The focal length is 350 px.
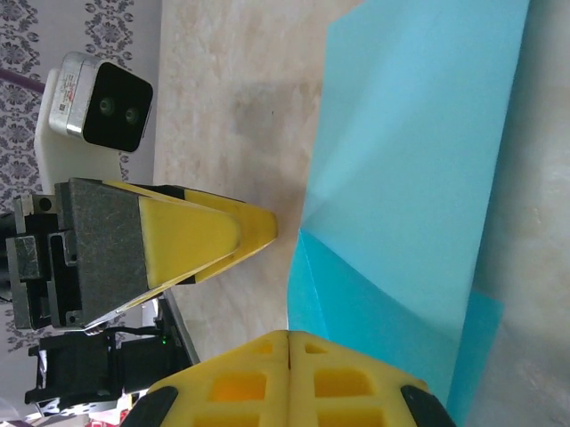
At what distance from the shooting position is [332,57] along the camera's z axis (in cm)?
16.3

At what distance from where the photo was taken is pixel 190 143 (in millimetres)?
393

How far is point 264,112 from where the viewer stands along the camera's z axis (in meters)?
0.229

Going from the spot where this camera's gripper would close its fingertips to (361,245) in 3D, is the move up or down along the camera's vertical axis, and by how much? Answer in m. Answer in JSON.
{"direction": "up", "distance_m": 0.025}

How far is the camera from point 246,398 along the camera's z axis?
72 millimetres

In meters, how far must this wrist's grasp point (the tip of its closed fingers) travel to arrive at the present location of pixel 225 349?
0.223

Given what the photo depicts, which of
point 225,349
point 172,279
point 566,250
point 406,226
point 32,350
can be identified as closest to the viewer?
point 566,250

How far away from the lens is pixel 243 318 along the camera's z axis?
0.861ft

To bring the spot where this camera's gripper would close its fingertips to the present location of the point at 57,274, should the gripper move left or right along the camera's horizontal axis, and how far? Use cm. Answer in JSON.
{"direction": "left", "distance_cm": 9.8}

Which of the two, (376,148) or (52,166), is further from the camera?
(52,166)

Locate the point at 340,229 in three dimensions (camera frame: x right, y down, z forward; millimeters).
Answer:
(24, 5, 149)

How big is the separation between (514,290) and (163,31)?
22.80 inches

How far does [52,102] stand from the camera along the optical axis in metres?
0.176

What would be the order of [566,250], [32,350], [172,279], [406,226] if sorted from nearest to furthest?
[566,250] → [406,226] → [172,279] → [32,350]

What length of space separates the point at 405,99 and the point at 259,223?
4.18 inches

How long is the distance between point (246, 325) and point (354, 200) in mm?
155

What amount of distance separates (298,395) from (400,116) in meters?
0.100

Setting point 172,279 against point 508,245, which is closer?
point 508,245

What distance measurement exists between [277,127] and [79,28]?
1.702ft

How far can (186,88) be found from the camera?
407mm

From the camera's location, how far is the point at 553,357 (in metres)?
0.087

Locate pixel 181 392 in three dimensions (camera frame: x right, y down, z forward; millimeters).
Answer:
(-19, 31, 62)

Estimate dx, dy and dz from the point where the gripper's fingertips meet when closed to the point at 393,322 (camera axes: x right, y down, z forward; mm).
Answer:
(35, -1, 20)

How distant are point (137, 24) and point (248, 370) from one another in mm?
660

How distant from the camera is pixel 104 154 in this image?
192mm

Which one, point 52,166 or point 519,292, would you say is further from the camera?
point 52,166

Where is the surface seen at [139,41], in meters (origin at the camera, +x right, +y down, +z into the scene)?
(-0.246, -0.297, 0.585)
